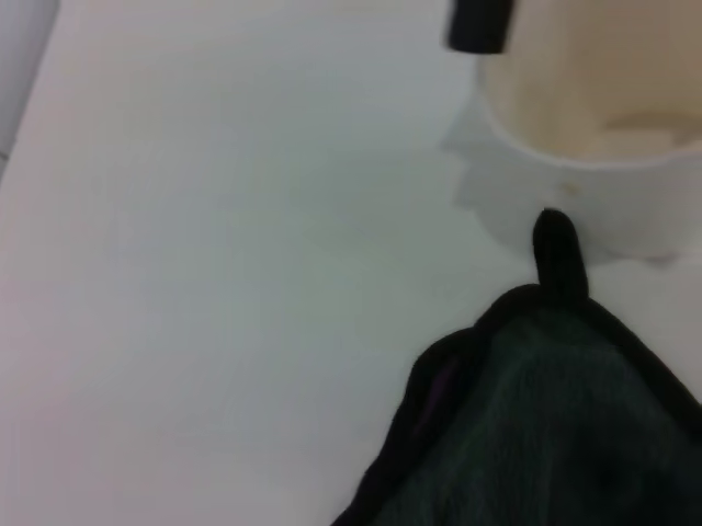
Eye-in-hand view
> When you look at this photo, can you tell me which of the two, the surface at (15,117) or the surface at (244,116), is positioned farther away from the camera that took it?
surface at (15,117)
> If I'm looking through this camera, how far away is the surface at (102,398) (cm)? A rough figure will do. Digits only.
31
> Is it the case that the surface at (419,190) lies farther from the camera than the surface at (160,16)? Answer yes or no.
No
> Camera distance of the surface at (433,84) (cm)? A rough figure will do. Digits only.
29
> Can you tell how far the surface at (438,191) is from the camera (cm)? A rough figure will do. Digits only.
27
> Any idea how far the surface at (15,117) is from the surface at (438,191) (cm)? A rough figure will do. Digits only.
30
